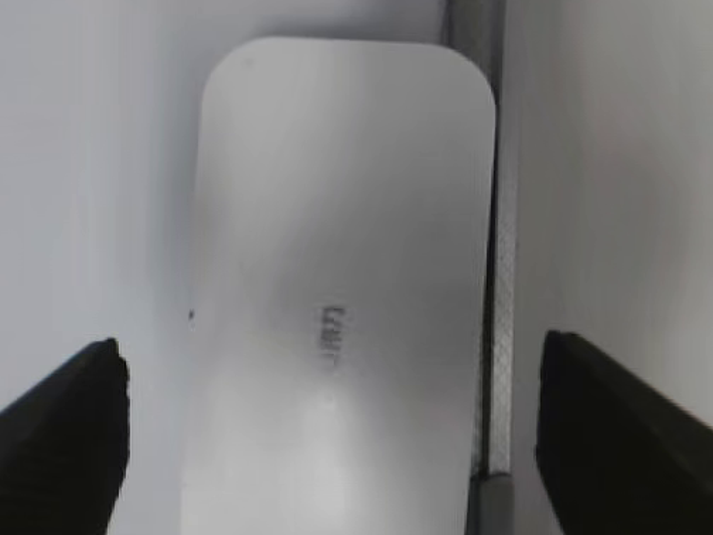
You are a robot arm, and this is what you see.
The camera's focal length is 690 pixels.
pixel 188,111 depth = 17.7cm
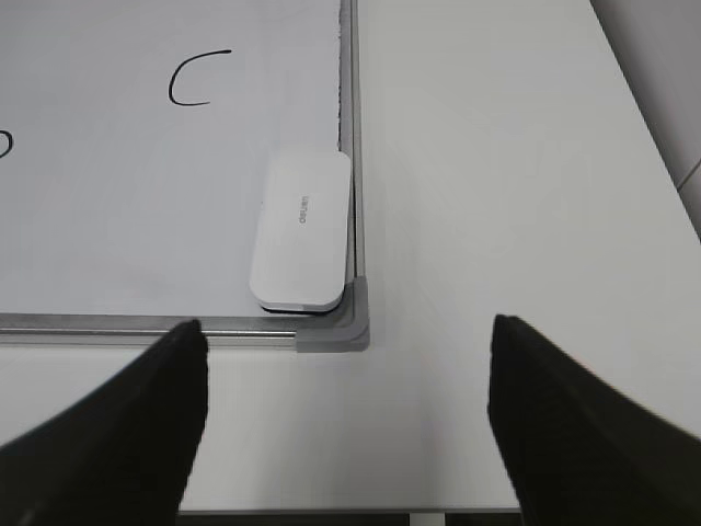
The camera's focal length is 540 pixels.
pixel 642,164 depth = 45.1cm
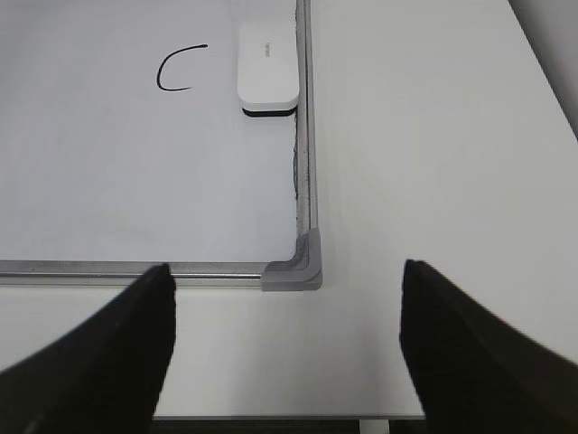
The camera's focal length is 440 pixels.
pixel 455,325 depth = 8.9cm
